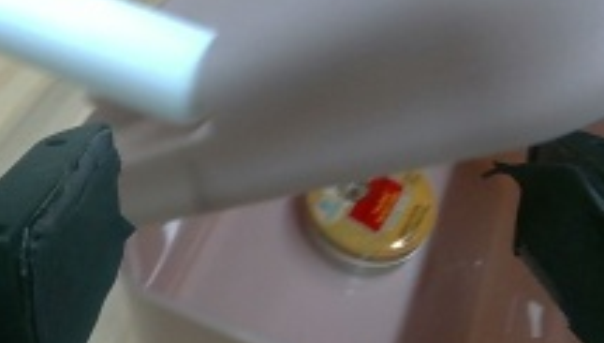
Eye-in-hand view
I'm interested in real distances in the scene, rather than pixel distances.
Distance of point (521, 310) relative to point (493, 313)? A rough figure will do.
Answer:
2 cm
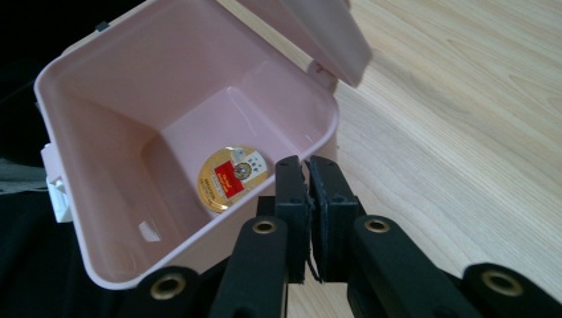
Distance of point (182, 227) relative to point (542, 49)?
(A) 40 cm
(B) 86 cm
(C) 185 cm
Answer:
A
